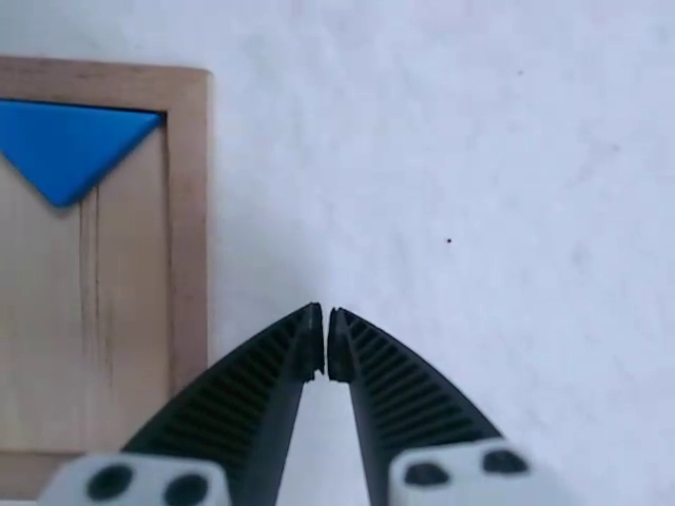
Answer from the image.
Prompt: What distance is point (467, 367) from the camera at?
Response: Maybe 0.142 m.

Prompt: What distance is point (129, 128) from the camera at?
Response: Maybe 0.122 m.

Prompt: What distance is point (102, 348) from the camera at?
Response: Maybe 0.135 m.

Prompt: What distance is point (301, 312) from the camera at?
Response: Maybe 0.120 m.

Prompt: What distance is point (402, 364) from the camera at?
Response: Maybe 0.105 m.

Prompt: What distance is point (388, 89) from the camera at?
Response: Maybe 0.126 m.

